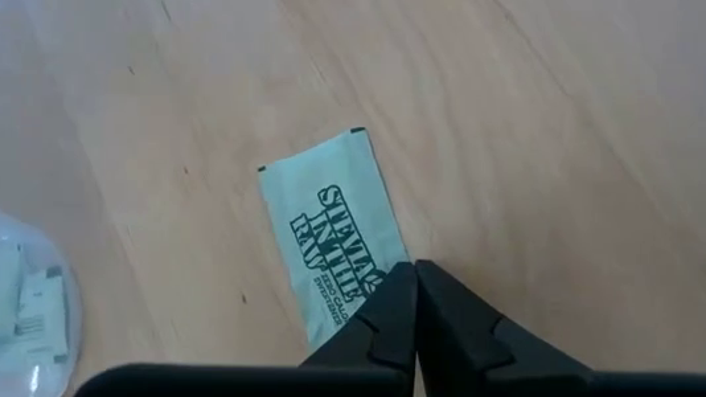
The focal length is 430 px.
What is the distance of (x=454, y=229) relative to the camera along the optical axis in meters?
0.092

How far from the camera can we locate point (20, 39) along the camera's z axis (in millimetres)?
158

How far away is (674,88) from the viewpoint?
77 millimetres

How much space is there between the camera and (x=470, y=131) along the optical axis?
0.303 ft

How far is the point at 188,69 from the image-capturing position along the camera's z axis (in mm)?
124

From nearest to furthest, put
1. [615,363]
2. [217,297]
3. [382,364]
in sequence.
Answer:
[382,364]
[615,363]
[217,297]

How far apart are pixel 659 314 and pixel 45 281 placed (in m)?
0.166

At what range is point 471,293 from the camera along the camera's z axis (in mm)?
86

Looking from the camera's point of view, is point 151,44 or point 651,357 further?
point 151,44

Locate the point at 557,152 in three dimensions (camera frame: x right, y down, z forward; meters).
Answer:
(0.041, -0.009, 0.085)

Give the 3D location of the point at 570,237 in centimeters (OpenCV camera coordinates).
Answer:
(4.3, 0.8, 8.3)

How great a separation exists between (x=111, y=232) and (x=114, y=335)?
0.102 feet

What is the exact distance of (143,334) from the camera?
0.123 meters

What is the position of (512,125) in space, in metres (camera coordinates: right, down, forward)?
(0.033, -0.015, 0.089)

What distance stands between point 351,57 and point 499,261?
59mm

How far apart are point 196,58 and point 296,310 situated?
0.250 ft

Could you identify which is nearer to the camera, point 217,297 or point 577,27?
point 577,27

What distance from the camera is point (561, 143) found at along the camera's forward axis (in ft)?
0.278

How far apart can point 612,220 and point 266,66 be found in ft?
0.291

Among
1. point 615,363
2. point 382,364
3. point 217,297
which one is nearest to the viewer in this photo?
point 382,364

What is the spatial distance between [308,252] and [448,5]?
6.6cm

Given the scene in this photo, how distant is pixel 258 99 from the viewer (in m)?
0.113
